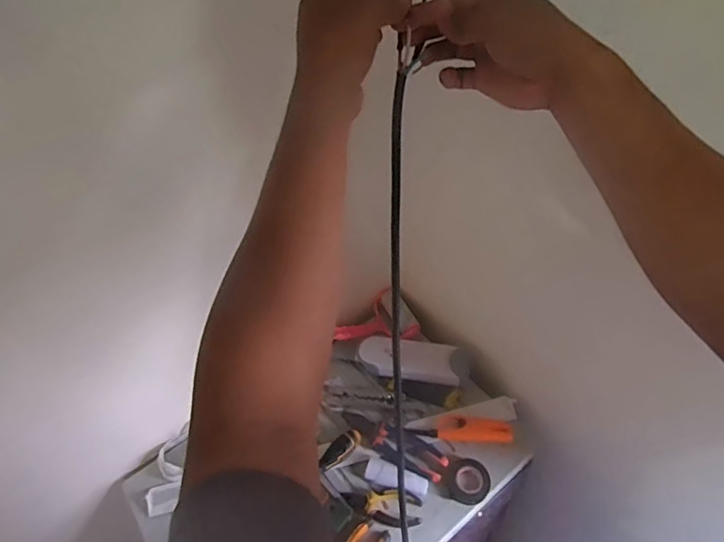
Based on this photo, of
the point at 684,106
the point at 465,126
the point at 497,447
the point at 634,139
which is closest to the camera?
the point at 634,139

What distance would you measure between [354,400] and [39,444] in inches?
20.25

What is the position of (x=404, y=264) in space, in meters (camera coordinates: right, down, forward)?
(0.088, -0.013, 1.032)

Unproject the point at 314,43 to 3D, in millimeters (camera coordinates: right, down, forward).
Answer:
(-37, -179, 395)

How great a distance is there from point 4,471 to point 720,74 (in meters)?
1.01

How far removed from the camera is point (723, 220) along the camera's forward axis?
345 mm

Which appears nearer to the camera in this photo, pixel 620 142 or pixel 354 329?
pixel 620 142

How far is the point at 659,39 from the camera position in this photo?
1.760 feet

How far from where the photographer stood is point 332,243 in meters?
0.38

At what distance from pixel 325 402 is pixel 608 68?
0.72 m

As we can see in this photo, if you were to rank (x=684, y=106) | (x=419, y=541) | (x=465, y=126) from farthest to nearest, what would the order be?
(x=465, y=126)
(x=419, y=541)
(x=684, y=106)

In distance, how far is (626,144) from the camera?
372mm

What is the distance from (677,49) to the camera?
529 mm

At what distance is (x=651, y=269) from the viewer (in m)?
0.39

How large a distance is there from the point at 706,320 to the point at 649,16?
0.35 meters

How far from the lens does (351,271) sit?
1.00 metres

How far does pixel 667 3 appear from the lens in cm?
51.8

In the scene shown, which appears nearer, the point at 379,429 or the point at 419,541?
the point at 419,541

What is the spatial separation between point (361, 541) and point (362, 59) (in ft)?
2.18

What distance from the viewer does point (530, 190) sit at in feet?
3.10

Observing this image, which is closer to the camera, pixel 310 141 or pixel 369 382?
pixel 310 141

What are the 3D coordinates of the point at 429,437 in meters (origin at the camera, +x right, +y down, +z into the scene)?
(0.116, 0.287, 0.867)

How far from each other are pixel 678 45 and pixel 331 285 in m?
0.46
